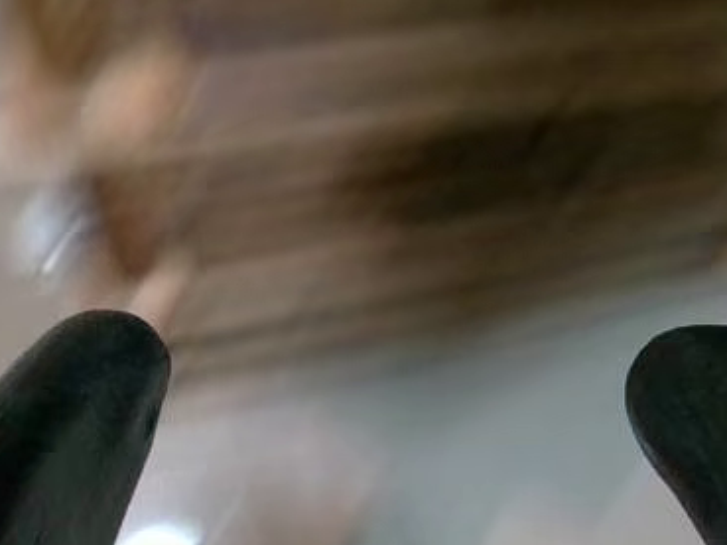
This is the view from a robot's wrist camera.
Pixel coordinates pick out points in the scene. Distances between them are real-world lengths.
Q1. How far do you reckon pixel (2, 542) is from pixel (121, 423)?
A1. 0.025 m

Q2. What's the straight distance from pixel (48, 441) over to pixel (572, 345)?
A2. 0.739 m

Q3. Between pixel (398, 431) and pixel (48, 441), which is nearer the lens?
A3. Pixel (48, 441)

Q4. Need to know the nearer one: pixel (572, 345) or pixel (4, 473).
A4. Pixel (4, 473)

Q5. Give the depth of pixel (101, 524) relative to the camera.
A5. 0.079 m

